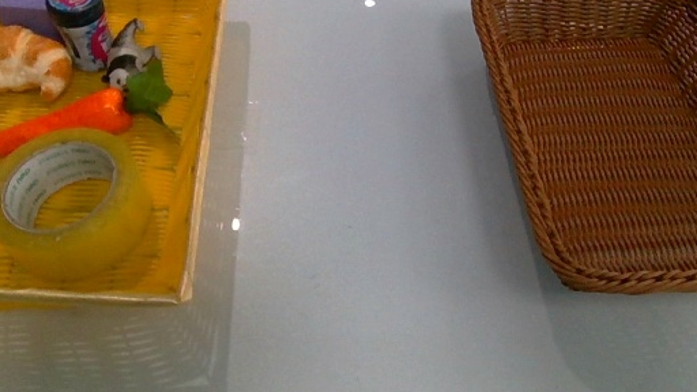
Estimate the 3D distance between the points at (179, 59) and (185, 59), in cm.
0.9
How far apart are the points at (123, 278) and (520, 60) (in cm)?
43.2
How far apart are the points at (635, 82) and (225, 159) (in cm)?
42.2
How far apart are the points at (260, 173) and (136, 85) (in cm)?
14.5
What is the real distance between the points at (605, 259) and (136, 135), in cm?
42.3
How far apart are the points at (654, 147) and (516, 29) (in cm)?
18.4
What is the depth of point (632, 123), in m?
0.515
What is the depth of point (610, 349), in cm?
40.5
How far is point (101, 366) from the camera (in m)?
0.378
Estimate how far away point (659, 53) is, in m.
0.578
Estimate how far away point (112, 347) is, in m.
0.389
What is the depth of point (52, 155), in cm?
43.4
